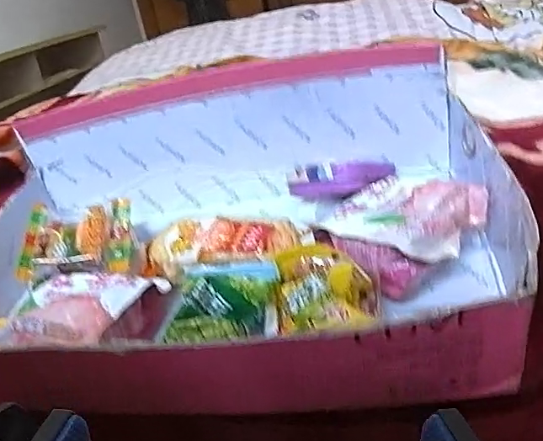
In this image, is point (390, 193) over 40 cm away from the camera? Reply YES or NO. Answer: NO
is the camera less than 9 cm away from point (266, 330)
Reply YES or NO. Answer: NO
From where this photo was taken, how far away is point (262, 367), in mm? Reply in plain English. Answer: Point (262, 367) sits 175 mm from the camera.
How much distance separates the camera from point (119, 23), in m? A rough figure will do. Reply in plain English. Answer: Point (119, 23) lies at roughly 3.14 m from the camera.
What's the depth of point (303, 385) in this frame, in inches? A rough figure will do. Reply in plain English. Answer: Point (303, 385) lies at roughly 7 in from the camera.
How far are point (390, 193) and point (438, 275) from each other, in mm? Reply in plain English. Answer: As the crow flies, point (390, 193) to point (438, 275) is 45 mm.
